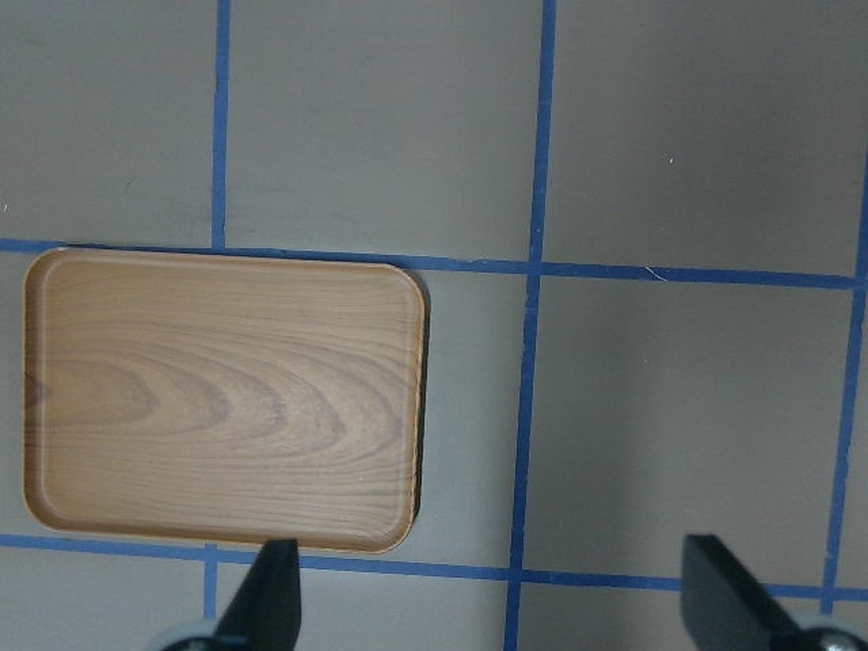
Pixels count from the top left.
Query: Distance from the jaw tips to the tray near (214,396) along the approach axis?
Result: Estimated 33.2 centimetres.
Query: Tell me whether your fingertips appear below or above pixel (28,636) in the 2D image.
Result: The fingertips appear above pixel (28,636) in the 2D image.
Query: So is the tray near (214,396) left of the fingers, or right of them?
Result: Left for the tray near (214,396).
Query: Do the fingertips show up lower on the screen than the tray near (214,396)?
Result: Yes.
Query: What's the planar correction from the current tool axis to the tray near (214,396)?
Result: Go 19.0 centimetres to the left and 3.5 centimetres down.
